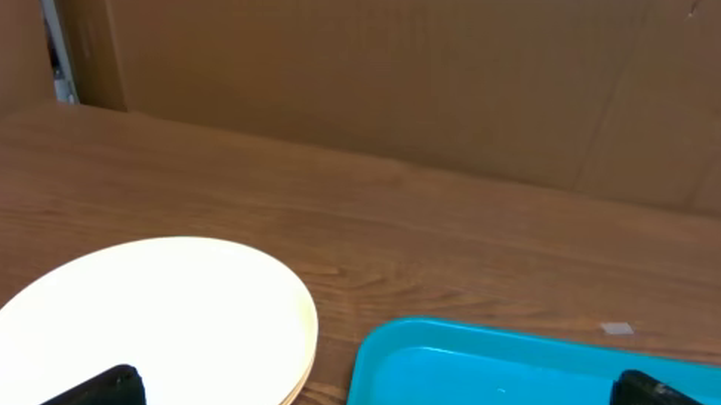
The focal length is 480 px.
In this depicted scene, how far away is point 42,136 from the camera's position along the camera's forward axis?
564 mm

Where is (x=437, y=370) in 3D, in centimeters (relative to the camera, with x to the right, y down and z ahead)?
(5.1, 11.2, 31.3)

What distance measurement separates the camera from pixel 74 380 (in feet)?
0.91

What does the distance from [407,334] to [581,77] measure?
0.38 meters

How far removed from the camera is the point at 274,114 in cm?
66.5

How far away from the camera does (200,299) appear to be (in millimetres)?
344

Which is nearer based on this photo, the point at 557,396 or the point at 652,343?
the point at 557,396

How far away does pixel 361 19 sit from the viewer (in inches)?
22.40

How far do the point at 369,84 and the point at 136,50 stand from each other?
342mm

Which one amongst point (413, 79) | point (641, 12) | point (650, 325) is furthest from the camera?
point (413, 79)

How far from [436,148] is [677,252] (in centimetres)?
29.7

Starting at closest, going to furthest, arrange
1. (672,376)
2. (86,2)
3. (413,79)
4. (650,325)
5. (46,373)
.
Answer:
(46,373) < (672,376) < (650,325) < (413,79) < (86,2)

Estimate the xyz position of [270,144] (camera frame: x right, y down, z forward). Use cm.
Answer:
(-11.4, -7.4, 62.3)

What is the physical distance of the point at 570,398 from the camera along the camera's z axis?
0.992ft

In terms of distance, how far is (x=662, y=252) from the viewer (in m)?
0.49

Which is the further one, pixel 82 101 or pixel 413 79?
pixel 82 101

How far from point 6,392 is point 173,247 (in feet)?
0.44

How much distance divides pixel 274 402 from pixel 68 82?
2.382ft

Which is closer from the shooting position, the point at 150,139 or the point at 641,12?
the point at 641,12

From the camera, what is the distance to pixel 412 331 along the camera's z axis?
1.078 feet

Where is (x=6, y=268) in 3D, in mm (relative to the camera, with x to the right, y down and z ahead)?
(-261, 49, 361)

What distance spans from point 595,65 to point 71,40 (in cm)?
71.9

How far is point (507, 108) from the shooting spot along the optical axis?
1.872 feet
